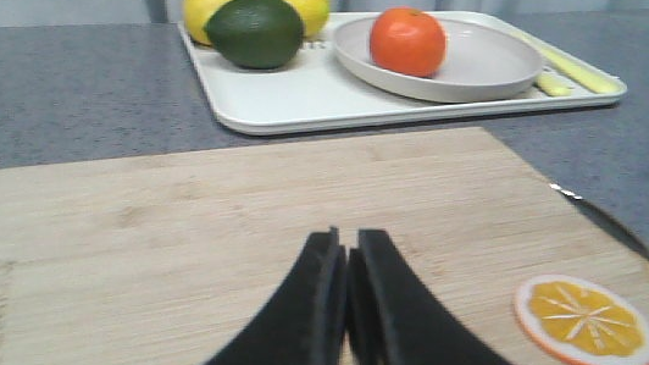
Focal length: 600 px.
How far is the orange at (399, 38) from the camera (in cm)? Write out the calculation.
Actual size ≈ 7.1 cm
Edge pixels: (370, 30), (446, 52)
Apparent size = √((446 - 370)² + (52 - 30)²) = 79 px
Depth = focal length · actual size / apparent size = 600 · 7.1 / 79 = 53.9 cm
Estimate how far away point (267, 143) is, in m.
0.43
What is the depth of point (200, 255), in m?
0.29
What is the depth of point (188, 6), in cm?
57.2
